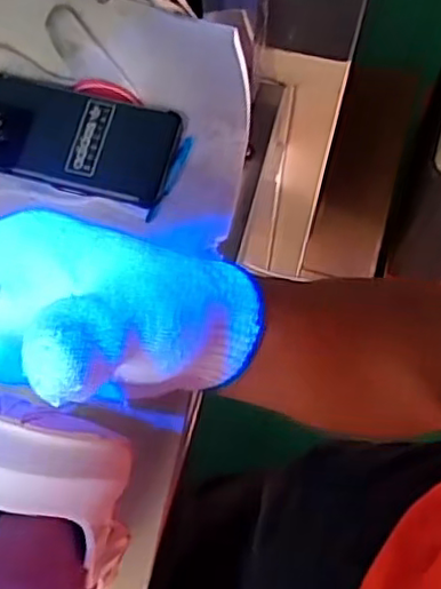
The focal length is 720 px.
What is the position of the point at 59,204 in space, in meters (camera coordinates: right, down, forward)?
(-0.125, -0.070, 0.555)

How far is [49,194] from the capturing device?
554mm

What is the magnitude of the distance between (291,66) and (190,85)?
9.1 centimetres

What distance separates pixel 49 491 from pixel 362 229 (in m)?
0.83

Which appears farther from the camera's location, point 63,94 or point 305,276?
point 305,276

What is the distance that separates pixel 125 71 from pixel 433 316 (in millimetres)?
301

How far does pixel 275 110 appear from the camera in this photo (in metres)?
0.63

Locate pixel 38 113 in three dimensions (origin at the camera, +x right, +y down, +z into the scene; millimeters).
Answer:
(-144, -143, 559)

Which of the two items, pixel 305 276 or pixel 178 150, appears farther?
pixel 305 276

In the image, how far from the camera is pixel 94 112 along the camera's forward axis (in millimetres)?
551

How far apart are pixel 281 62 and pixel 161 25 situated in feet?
0.34

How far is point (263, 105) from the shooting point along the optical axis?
0.63 m

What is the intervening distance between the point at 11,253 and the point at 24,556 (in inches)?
4.12

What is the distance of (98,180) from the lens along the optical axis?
0.55 m

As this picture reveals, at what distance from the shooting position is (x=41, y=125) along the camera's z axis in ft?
1.83

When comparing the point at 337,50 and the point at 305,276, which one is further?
the point at 305,276

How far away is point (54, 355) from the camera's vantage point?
0.21 metres

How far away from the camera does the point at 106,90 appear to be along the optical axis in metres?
0.57

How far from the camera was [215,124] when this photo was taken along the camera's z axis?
22.08 inches

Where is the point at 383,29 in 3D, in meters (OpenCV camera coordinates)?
(0.241, -0.392, 1.051)

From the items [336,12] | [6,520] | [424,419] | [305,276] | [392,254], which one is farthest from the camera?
[392,254]

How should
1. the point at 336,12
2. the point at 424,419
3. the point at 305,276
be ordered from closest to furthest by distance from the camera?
the point at 424,419 < the point at 336,12 < the point at 305,276

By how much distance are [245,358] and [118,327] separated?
115 millimetres
